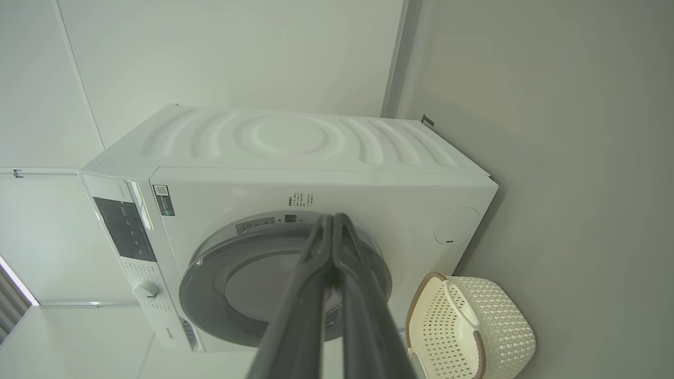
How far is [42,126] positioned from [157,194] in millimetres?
823

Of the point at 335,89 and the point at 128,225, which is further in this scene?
the point at 335,89

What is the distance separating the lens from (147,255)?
1.673 ft

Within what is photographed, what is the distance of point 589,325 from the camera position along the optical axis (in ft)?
1.188

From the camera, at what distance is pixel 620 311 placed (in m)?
0.324

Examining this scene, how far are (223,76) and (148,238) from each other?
631mm

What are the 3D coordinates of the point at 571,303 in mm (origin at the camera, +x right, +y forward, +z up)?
(350, 385, -170)

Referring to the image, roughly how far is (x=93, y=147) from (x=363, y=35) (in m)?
1.031

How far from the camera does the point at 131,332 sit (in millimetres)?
1203

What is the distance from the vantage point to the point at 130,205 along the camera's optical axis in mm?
447

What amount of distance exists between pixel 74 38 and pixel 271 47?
590mm

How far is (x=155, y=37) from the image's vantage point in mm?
800

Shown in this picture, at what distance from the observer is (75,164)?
93.3 cm

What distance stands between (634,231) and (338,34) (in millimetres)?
916

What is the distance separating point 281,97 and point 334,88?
198 millimetres

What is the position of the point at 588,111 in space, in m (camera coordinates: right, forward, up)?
(0.345, 0.352, 0.107)

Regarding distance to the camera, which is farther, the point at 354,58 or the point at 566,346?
the point at 354,58

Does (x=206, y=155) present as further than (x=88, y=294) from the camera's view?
No

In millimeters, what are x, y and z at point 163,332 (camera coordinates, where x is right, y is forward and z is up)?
(-414, 621, -341)

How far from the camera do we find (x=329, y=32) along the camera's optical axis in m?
0.907

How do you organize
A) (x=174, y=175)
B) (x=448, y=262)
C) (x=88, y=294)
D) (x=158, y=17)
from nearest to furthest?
1. (x=174, y=175)
2. (x=448, y=262)
3. (x=158, y=17)
4. (x=88, y=294)

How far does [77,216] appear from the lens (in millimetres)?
1016

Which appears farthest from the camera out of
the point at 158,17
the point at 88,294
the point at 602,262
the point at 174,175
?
the point at 88,294
